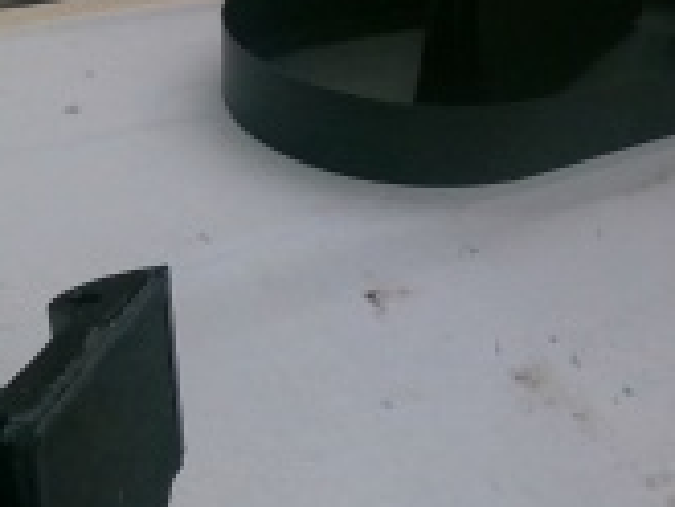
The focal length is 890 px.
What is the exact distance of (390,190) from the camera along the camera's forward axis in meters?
0.308

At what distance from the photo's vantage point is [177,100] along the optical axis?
358 millimetres

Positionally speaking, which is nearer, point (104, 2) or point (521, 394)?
point (521, 394)

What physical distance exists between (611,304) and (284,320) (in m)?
0.096

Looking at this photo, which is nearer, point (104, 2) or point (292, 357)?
point (292, 357)

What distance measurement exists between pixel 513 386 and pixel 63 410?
168 millimetres

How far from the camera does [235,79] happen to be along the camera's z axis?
333mm

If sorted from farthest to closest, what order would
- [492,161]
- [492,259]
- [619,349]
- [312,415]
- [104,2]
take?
[104,2] > [492,161] > [492,259] > [619,349] > [312,415]

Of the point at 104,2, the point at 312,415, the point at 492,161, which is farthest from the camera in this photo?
the point at 104,2

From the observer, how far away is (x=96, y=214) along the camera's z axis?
0.941 feet

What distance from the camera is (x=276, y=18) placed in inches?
15.61

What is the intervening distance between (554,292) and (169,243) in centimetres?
11.7

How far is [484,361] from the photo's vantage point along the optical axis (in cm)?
23.4

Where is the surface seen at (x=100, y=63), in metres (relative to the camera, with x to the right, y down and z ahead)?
(-0.098, -0.079, 0.384)

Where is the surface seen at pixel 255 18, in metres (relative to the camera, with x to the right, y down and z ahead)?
(-0.033, -0.098, 0.384)

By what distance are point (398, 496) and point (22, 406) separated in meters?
0.133

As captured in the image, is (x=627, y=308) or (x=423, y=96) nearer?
(x=627, y=308)

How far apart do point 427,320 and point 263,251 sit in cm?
5.7

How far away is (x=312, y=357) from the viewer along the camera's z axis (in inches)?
9.18

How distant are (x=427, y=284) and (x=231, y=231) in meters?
0.064

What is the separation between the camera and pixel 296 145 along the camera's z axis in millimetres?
316

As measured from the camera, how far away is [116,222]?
0.928 feet

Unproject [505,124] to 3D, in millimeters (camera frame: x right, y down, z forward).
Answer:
(57, -43, 300)
